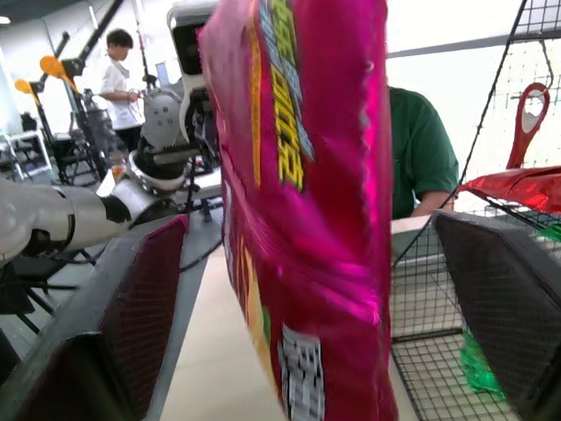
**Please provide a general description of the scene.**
A shiny magenta package with yellow lettering is held up in front of the camera between two dark gripper fingers. Behind it are a pale tabletop, a robotic arm on the left, and black netting with a red package on the right. A person in a green top is partly hidden behind the package, while another person in a white top stands among equipment in the background.

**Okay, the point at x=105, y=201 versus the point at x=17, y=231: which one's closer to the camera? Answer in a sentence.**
Between the point at x=105, y=201 and the point at x=17, y=231, the one more in the foreground is the point at x=17, y=231.

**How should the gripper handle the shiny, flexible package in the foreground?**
It should grip the package gently but securely from both sides, so as not to crush or burst it.

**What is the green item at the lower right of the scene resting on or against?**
The black mesh netting.

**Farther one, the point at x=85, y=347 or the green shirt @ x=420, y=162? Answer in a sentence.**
From the camera's viewpoint, the farther of the point at x=85, y=347 and the green shirt @ x=420, y=162 is the green shirt @ x=420, y=162.

